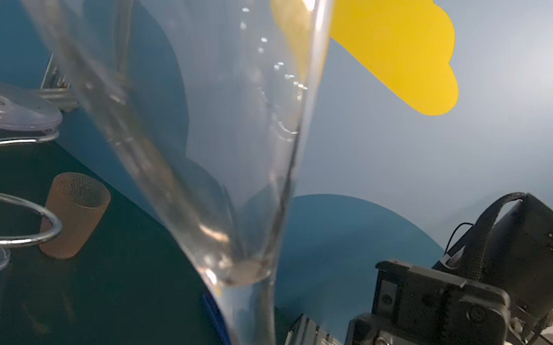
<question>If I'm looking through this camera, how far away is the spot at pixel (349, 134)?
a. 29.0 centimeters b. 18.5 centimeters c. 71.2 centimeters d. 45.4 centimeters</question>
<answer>c</answer>
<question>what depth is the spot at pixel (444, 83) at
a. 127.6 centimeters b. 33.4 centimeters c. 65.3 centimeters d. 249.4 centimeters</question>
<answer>c</answer>
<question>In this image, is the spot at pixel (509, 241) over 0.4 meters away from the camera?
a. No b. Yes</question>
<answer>a</answer>
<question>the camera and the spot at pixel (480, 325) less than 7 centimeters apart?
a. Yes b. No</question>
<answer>b</answer>
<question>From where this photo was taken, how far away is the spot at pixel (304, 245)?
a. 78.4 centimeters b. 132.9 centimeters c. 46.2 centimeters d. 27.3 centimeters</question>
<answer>a</answer>
